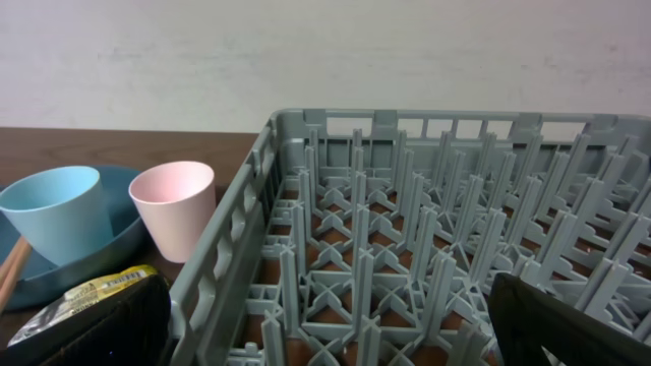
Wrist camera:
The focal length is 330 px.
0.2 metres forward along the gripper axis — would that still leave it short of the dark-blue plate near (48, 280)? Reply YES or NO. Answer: NO
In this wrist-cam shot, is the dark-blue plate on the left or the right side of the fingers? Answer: left
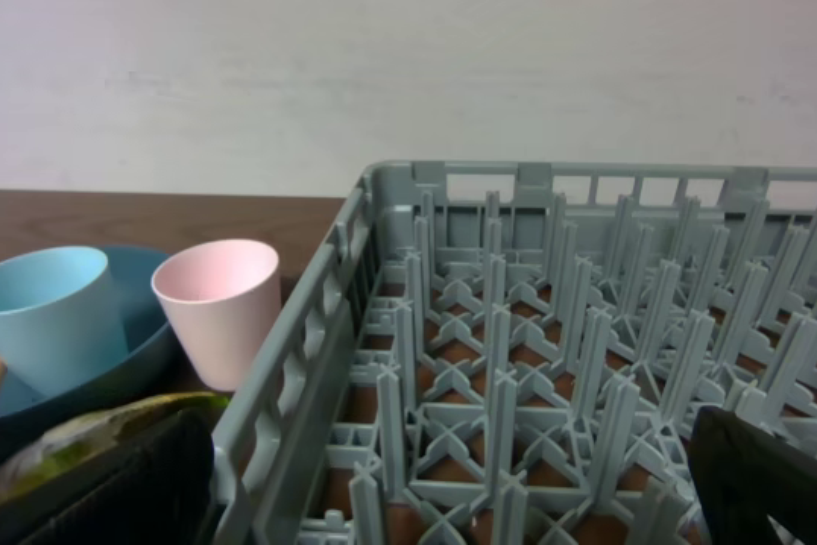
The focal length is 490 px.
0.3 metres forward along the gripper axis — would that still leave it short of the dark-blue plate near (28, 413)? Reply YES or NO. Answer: NO
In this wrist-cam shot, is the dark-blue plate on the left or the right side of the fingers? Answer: left
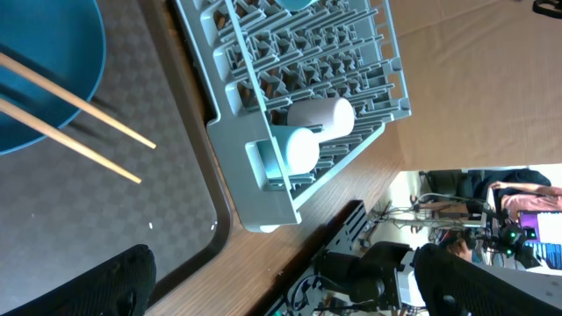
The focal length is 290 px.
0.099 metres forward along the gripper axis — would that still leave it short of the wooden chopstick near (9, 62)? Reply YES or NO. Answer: YES
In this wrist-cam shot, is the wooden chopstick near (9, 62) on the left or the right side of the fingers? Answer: left
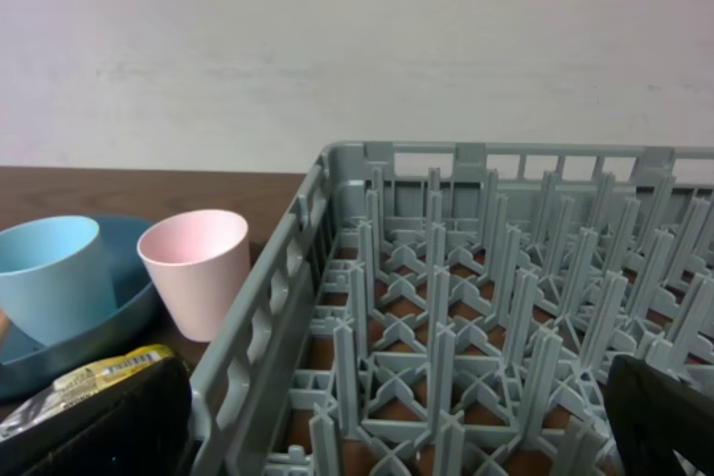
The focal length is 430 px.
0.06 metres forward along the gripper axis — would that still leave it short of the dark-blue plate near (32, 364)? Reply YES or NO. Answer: YES
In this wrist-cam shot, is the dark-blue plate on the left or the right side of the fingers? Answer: left
